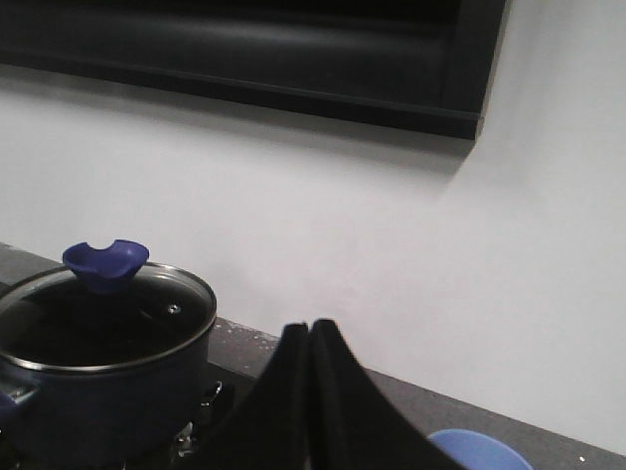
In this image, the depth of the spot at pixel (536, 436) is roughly 21.2 in.
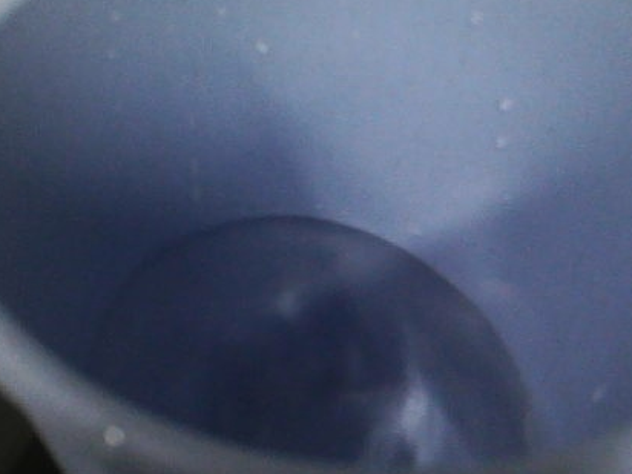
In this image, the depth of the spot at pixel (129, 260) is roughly 4.7 in.
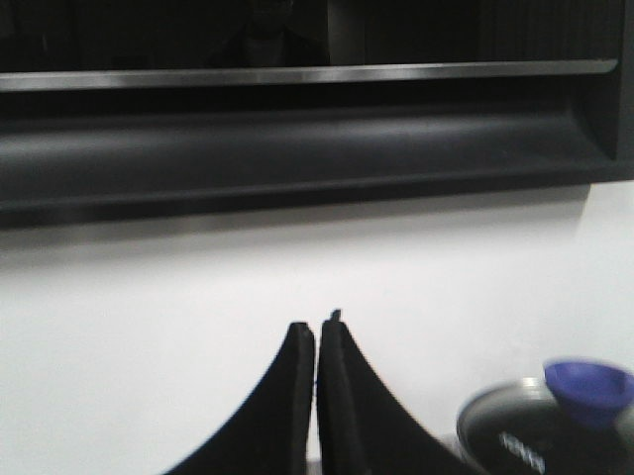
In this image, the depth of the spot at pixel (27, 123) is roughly 17.7 in.
